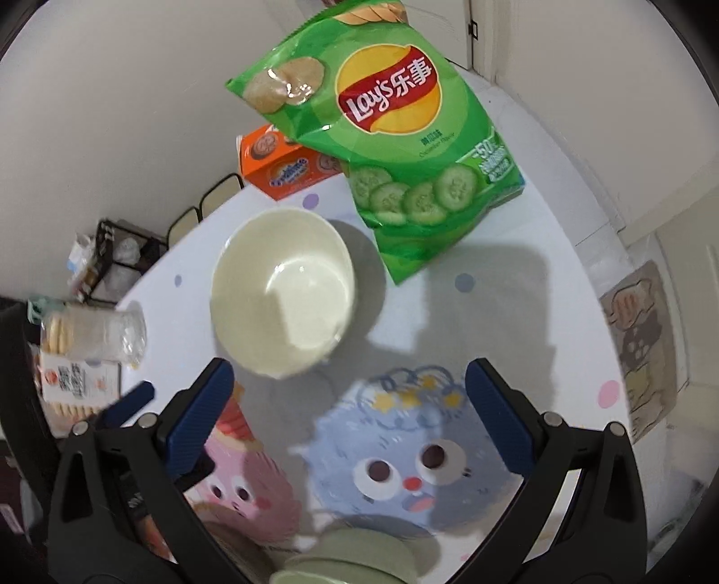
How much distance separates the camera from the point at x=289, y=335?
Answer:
23.1 cm
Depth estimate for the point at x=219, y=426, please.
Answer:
24.1 cm
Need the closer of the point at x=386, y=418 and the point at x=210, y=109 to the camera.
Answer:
the point at x=386, y=418
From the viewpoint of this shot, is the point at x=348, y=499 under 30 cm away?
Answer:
yes
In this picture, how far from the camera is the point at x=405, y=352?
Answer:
19.9 cm
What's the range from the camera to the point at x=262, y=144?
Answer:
20.6 cm
